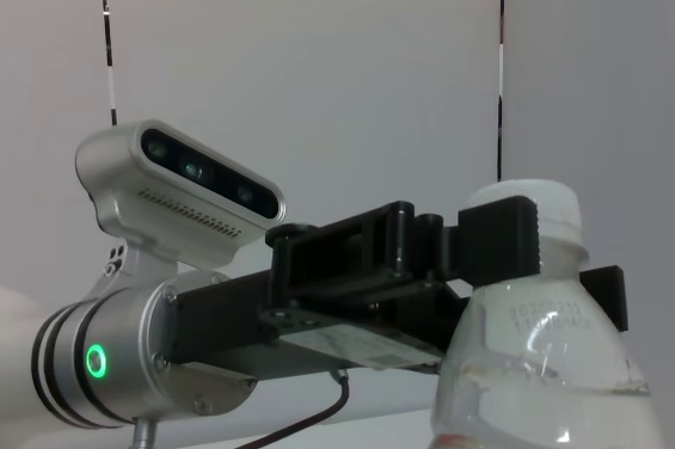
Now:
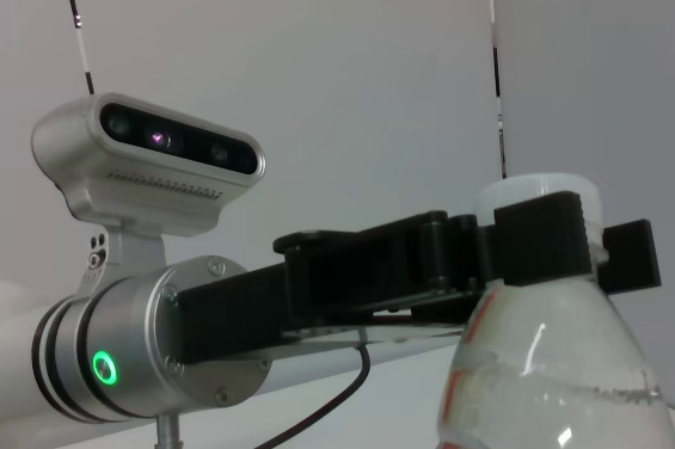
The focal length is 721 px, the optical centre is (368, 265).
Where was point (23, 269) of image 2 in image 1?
[15, 287]
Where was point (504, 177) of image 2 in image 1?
hidden
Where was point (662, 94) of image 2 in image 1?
[649, 187]
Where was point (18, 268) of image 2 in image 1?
[11, 286]
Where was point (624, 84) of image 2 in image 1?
[614, 173]
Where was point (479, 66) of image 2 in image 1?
[480, 142]
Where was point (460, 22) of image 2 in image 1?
[465, 100]
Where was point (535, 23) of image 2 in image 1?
[536, 108]
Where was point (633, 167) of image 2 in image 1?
[617, 253]
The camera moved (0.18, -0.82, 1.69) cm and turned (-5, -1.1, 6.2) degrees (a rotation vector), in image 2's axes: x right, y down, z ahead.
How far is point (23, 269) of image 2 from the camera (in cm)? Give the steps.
In image 1: (15, 287)
Lens distortion: small
Corrected for the turn = (15, 287) rotated by (5, 1.1, -6.2) degrees = (33, 261)
Shift in x = 33 - 23 = 10 px
Pixels from centre = 33 - 368 = -335 px
Depth = (focal length * move right - pixels from centre * move ahead) / shift = (721 * 0.18 - (-335) * 1.69) / 10 = (129.78 - (-566.15)) / 10 = 695.93 / 10 = 69.6 cm
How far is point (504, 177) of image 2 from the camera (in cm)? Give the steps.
In image 1: hidden, so can't triangulate
Depth: about 81.0 cm
